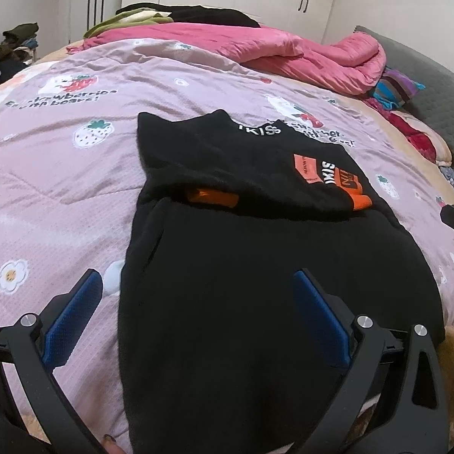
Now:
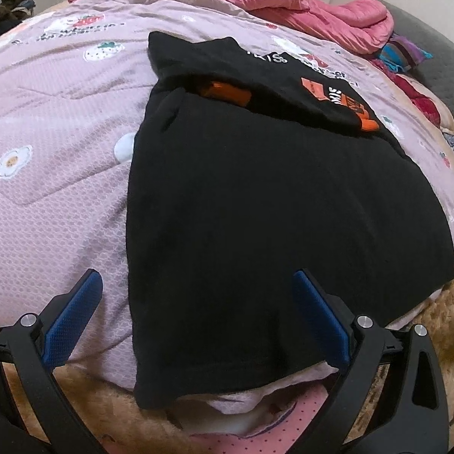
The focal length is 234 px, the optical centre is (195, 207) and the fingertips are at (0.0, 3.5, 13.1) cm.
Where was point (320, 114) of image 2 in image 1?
[311, 206]
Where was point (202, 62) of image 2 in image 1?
[190, 158]
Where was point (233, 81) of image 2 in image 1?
[220, 186]
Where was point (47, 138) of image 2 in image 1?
[40, 256]
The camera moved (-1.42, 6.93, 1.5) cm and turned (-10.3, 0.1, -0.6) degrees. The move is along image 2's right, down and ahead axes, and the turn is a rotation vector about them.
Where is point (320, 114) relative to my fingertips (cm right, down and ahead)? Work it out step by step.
Match in image 1: (311, 206)
Lens distortion: too large to triangulate
Depth ≈ 24.4 cm
Right of the camera ≈ 15.6 cm
Down from the camera ≈ -11.6 cm
From the fingertips = (right, down, depth) - fingertips = (15.6, -11.6, 24.4) - (0.0, 3.5, 13.1) = (15.6, -15.1, 11.3) cm
Between the fingers? no
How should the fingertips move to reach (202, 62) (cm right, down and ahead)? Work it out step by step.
Match in image 1: (190, 158)
Lens distortion: too large to triangulate
Depth ≈ 24.2 cm
Right of the camera ≈ 0.8 cm
Down from the camera ≈ -17.4 cm
From the fingertips = (right, down, depth) - fingertips = (0.8, -17.4, 24.2) - (0.0, 3.5, 13.1) = (0.8, -20.9, 11.1) cm
Between the fingers? no
